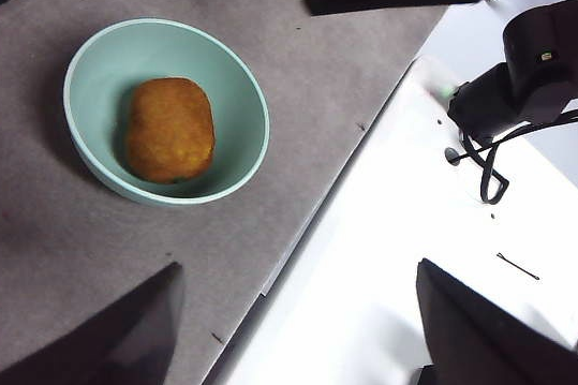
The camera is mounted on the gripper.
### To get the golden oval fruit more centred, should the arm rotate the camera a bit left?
yes

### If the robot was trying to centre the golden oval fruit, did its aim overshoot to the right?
yes

